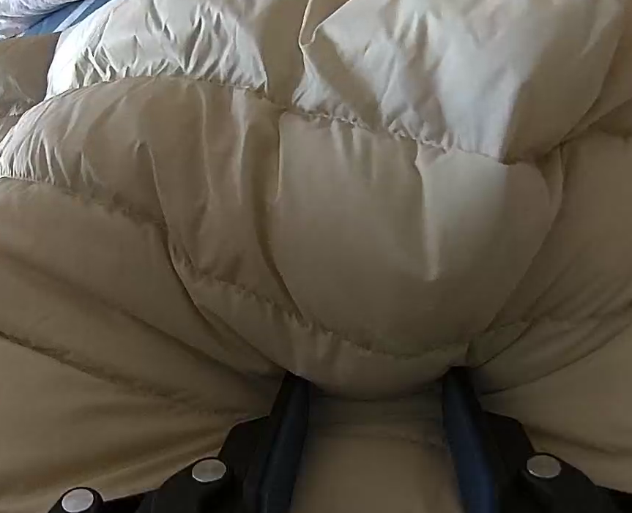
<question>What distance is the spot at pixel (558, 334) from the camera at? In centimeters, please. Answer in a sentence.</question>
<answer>From where the picture was taken, the spot at pixel (558, 334) is about 9.7 cm away.</answer>
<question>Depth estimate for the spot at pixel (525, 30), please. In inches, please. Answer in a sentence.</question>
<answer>The depth of the spot at pixel (525, 30) is 2.9 in.</answer>
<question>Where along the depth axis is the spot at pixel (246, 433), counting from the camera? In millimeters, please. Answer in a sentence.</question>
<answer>The camera is separated from the spot at pixel (246, 433) by 91 mm.</answer>
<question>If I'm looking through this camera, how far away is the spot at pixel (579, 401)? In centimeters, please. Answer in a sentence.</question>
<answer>Measured from the camera, the spot at pixel (579, 401) is 9.0 cm away.</answer>
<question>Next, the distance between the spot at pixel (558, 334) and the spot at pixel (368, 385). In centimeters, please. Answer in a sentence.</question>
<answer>The straight-line distance between the spot at pixel (558, 334) and the spot at pixel (368, 385) is 4.8 cm.</answer>
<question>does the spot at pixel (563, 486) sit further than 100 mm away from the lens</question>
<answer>No.</answer>
